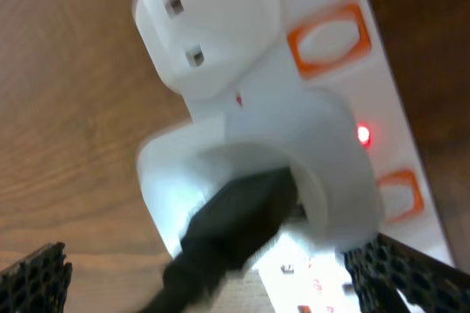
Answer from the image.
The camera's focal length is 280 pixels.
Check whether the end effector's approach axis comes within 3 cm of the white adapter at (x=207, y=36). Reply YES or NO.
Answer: NO.
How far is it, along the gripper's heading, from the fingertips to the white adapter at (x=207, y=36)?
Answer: 1.2 in.
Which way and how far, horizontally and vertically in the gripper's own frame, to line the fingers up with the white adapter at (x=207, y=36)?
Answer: 0.2 in to the right, 2.7 in up.
